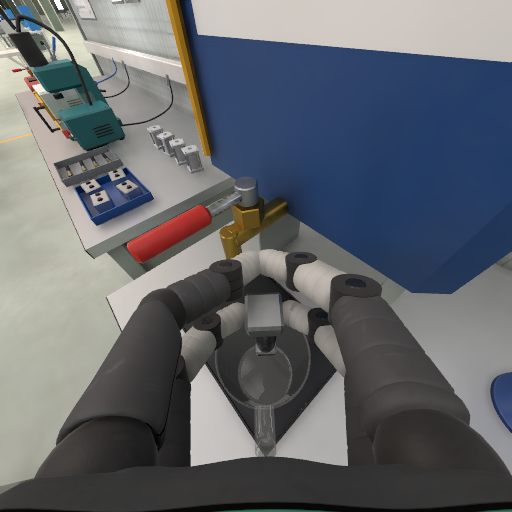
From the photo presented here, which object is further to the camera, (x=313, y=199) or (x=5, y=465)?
(x=5, y=465)

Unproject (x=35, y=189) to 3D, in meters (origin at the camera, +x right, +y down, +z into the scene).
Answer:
(-2.547, -0.768, 2.426)

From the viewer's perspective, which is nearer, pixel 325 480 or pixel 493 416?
pixel 325 480

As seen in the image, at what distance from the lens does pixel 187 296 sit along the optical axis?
83 millimetres

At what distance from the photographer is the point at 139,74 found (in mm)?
1427

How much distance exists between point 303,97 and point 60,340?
5.980ft

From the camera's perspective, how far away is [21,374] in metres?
1.199

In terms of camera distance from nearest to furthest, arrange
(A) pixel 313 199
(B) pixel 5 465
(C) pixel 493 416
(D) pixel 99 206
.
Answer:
(A) pixel 313 199
(C) pixel 493 416
(D) pixel 99 206
(B) pixel 5 465

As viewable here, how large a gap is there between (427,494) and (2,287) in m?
2.495

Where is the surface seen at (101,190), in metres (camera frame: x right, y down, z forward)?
(-0.536, -0.227, 0.729)

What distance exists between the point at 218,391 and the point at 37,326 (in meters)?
1.710

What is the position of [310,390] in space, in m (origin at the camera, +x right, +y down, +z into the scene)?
(0.093, 0.229, 0.358)

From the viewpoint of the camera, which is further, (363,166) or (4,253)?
(4,253)

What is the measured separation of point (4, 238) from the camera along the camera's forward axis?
75.97 inches

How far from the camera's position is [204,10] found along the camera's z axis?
165mm

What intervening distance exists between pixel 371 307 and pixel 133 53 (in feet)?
6.075

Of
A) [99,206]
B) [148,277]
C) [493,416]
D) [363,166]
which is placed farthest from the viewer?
[99,206]

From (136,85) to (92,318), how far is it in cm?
171.0

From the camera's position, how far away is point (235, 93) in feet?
0.620

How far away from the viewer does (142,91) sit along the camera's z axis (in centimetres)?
154.9

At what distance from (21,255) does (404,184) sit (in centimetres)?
265.9

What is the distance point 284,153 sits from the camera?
183 mm

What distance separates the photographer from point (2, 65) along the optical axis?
8.318 meters
